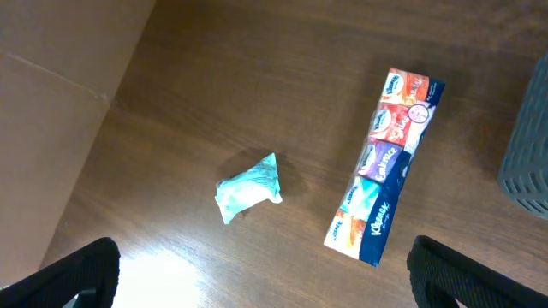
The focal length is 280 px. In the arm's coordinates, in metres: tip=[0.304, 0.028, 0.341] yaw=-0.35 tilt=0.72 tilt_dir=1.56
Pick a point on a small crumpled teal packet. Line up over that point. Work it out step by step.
Small crumpled teal packet: at (248, 188)
Spot straight below the gripper: (333, 224)
Offset right in the image: about -0.131 m
Offset up in the image: about 0.051 m
Image right, in the arm's axes = (cos(yaw), sin(yaw)) = (cos(-0.35), sin(-0.35)) = (0.939, -0.343)
Image up, in the arm's axes = (-sin(yaw), cos(yaw)) = (0.343, 0.939)
Move = offset right * image right + offset up * image up = -0.131 * (0.939, -0.343) + 0.051 * (0.343, 0.939) = (-0.106, 0.093) m
New position = tip + move = (0.304, 0.028) + (-0.106, 0.093) = (0.198, 0.121) m
Distance to move = sqrt((-0.106)^2 + 0.093^2) = 0.141 m
Lined up already (within 0.02 m)? 0.141 >= 0.02, so no
